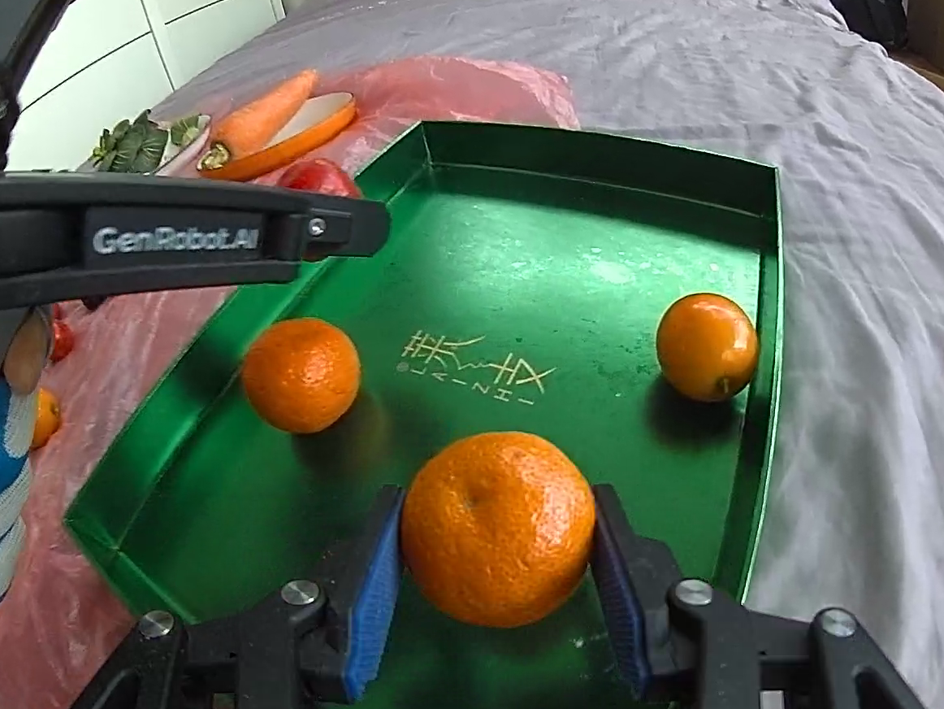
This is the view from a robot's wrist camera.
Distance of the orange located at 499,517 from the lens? The depth is 9.3 centimetres.
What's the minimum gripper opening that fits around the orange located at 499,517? Close to 4.0 centimetres.
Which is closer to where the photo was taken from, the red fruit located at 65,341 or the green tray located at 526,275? The green tray is closer.
